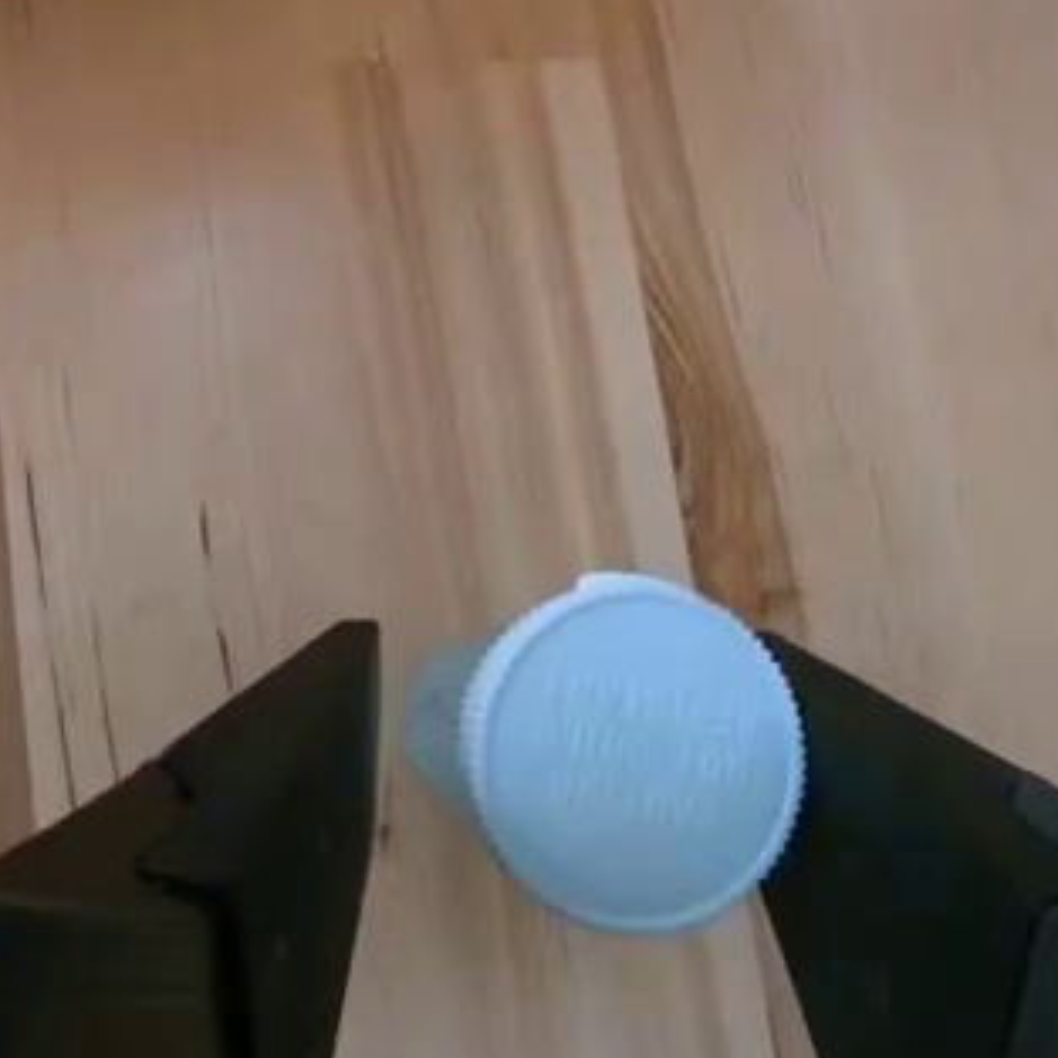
Would a ruler show the bottle seen at x=620, y=755 as wider than 5 centimetres? Write 1 for yes and 0 for no. 0
What depth would a depth sensor at the camera report for the bottle seen at x=620, y=755 in centimeters? 8.3 centimetres or so.
